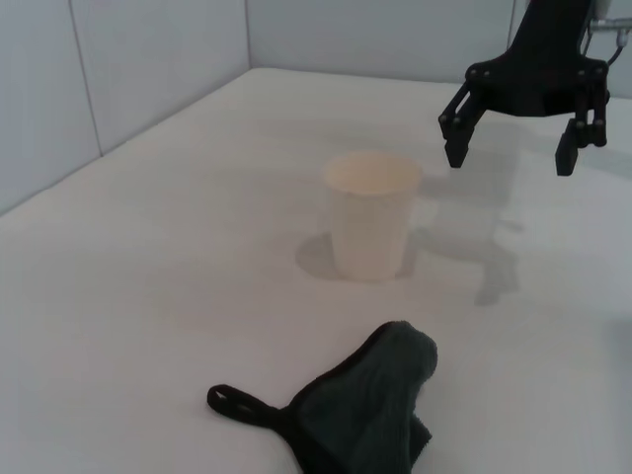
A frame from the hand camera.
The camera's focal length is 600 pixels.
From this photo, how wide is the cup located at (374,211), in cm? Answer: approx. 5.9 cm
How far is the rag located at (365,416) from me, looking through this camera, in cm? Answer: approx. 32.4 cm
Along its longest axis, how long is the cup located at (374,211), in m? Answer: approx. 0.097 m
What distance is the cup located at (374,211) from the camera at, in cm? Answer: approx. 41.3 cm
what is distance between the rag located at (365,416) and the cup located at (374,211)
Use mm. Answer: approx. 145 mm
